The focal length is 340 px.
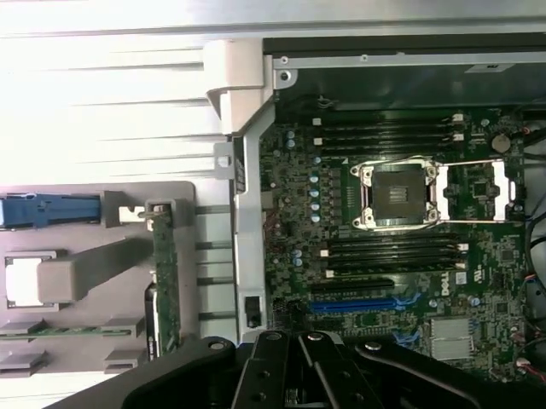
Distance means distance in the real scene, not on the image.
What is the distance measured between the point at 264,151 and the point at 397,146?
0.466 feet

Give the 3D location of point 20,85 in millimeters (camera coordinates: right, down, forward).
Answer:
(-278, -136, 366)

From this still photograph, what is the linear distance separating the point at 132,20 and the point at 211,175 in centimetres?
19.0

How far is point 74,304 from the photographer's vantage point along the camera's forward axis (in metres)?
0.366

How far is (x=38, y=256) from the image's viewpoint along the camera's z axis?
352 mm

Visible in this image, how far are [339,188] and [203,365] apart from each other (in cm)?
28.5

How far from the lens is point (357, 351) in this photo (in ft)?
0.325

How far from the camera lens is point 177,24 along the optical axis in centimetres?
36.6

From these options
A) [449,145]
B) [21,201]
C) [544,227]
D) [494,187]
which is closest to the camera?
[21,201]

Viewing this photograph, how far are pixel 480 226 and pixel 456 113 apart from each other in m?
0.125

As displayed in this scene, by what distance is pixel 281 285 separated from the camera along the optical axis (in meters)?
0.360

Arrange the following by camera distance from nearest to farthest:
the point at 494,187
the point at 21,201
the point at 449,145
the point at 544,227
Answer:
the point at 21,201, the point at 494,187, the point at 449,145, the point at 544,227

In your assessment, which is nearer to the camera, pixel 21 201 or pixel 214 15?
pixel 21 201

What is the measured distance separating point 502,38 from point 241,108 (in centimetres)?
16.9

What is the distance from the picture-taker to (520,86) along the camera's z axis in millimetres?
292

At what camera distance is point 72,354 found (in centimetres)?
36.8

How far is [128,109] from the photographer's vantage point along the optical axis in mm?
369

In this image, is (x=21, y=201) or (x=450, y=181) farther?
(x=450, y=181)

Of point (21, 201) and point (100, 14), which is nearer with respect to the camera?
point (21, 201)

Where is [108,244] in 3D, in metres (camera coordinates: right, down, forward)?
(-0.153, 0.034, 0.312)

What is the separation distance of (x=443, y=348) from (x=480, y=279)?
86mm

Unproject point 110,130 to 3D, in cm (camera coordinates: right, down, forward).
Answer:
(-17.9, -8.6, 37.0)

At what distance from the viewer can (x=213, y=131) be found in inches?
14.64
